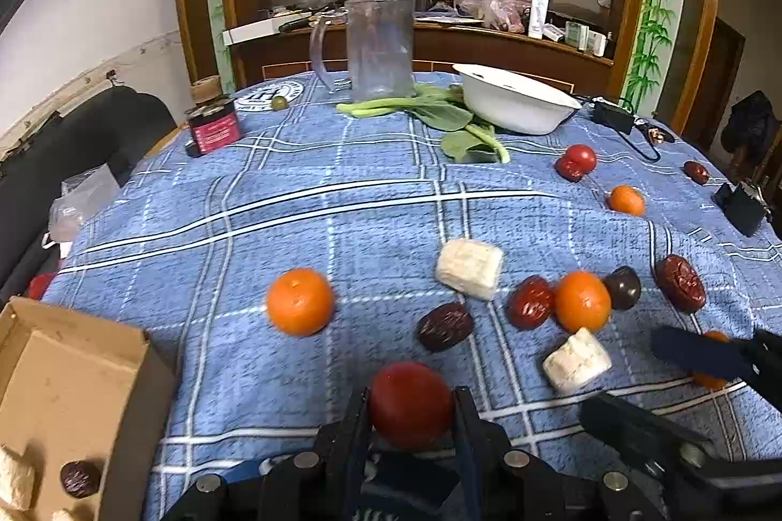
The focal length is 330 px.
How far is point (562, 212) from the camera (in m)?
0.19
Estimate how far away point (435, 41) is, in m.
0.66
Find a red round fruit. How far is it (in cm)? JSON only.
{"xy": [411, 404], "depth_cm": 10.4}
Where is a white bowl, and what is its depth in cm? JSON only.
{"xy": [512, 101], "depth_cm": 26.9}
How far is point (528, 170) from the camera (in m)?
0.25
